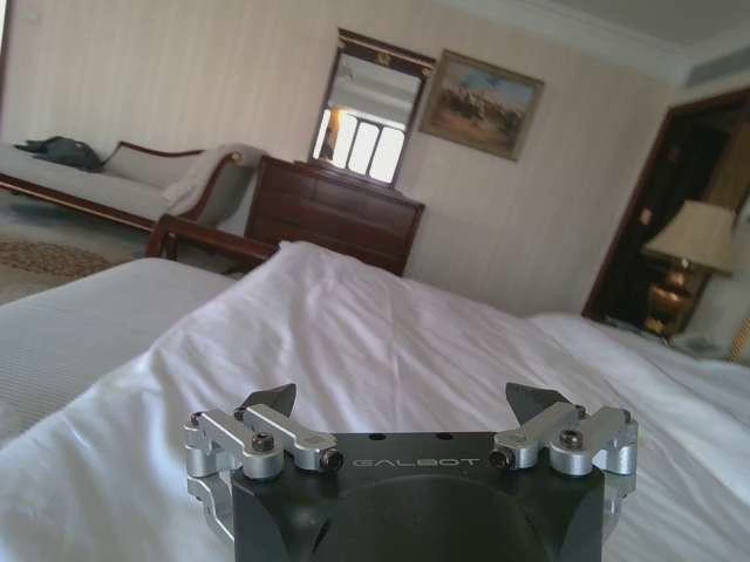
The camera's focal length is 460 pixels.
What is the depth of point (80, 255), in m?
2.683
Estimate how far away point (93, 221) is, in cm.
339.3
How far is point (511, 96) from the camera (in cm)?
346.1
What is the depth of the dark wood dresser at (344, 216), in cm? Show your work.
Real span ≈ 113.6 cm
Edges: (254, 195), (414, 233)
Span in the image = √((414 − 254)² + (233 − 195)²) = 164 px
Depth = focal length × real span / span in the image = 460 × 113.6 / 164 = 318.6 cm
